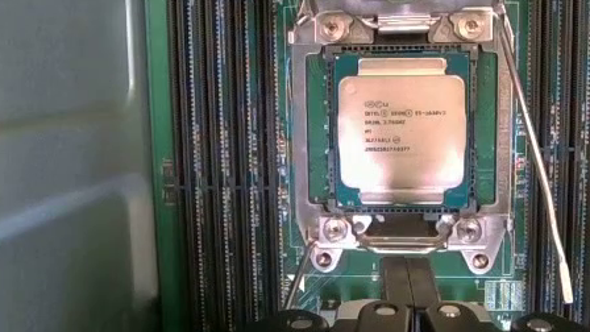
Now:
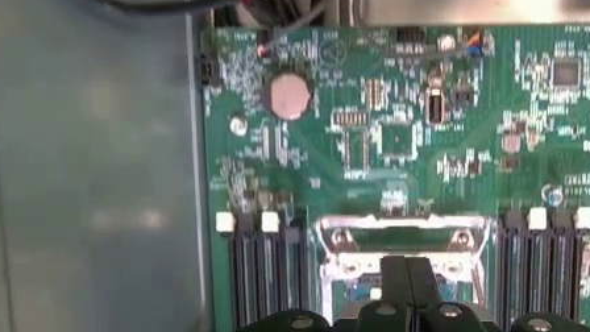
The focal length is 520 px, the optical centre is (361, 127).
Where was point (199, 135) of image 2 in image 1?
out of view
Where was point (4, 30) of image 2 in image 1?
out of view
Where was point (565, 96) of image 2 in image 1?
out of view
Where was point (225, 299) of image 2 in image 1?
[163, 89]
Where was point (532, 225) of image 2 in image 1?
out of view
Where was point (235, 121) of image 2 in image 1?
out of view
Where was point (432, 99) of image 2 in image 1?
out of view
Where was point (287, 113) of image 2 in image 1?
out of view
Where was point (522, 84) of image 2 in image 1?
out of view
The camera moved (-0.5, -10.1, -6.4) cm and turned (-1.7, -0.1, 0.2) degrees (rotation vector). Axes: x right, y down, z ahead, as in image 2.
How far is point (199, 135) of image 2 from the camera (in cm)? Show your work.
Same point in image 1: out of view, so can't triangulate
Depth by eye ≈ 23.5 cm
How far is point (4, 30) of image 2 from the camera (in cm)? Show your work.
Same point in image 1: out of view, so can't triangulate
Depth by eye ≈ 11.8 cm
